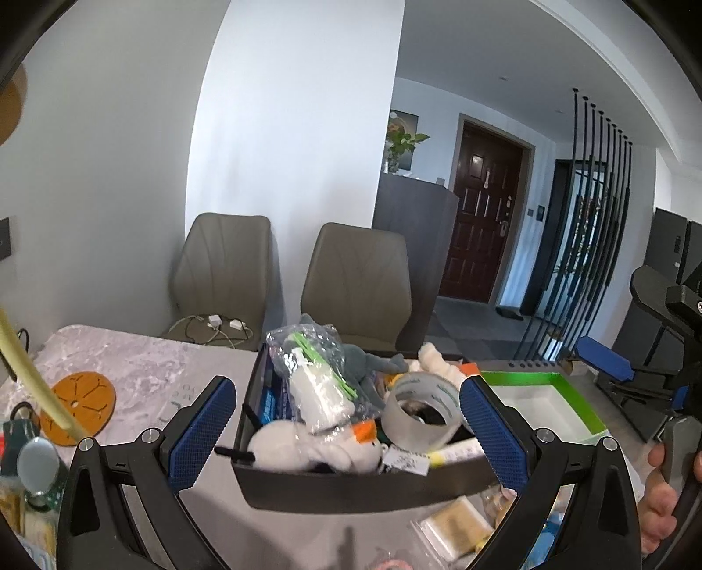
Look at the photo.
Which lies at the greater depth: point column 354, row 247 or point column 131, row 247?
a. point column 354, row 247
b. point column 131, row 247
a
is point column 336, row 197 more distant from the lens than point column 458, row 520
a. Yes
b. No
a
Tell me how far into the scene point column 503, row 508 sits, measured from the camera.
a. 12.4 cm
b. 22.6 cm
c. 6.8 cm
b
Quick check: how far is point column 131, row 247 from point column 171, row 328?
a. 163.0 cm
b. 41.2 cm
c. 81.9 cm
b
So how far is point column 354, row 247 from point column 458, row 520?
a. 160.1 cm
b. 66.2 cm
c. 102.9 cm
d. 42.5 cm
c
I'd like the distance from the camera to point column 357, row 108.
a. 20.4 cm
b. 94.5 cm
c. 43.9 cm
b
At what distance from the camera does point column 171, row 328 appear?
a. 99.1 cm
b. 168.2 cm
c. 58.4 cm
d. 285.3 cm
a
